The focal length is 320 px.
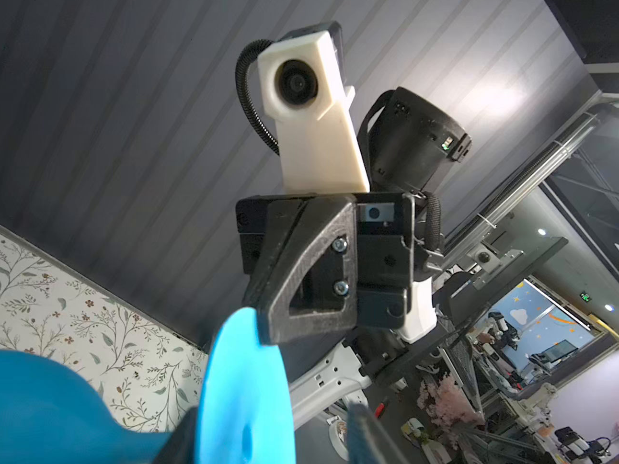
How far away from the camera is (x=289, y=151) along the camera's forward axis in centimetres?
17.9

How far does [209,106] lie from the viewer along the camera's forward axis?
1.957 ft

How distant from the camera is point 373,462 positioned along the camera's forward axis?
72mm

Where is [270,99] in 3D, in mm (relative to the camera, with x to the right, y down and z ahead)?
(-20, -61, 160)

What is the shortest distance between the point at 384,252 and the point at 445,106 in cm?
57.9

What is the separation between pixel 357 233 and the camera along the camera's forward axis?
7.25 inches

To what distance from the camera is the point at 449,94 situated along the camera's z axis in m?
0.66

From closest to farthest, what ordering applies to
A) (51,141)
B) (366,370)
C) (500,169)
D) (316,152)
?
(316,152), (366,370), (51,141), (500,169)

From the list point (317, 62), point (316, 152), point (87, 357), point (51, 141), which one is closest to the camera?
point (317, 62)

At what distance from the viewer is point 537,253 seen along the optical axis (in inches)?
25.59

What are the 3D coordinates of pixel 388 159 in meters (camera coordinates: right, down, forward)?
(0.054, -0.048, 0.236)

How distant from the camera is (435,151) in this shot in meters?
0.23

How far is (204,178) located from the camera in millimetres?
645

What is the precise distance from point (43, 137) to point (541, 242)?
0.98 m

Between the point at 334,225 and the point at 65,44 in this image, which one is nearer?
the point at 334,225

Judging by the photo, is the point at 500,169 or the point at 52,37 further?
the point at 500,169

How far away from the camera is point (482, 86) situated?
2.164 ft

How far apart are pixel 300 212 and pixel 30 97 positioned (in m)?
0.68

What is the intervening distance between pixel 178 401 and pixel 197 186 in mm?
398

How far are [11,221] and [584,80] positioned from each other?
3.898 ft

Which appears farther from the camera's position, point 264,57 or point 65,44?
point 65,44

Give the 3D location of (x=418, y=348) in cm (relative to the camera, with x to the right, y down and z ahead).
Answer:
(15.5, 16.0, 48.7)

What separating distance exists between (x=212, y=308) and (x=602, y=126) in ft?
2.98
